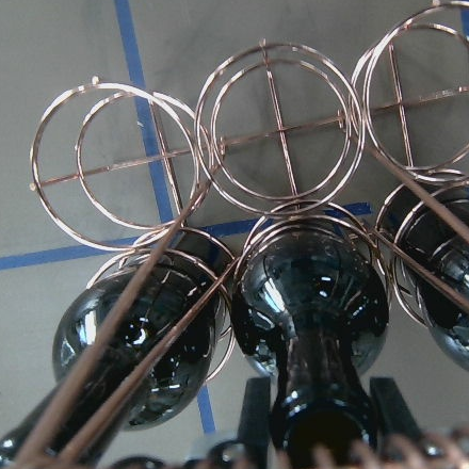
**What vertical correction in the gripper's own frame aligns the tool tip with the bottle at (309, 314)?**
Up: 2.5 centimeters

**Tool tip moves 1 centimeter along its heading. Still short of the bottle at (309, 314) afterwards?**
Yes

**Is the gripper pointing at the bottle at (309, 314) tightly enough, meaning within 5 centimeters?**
Yes

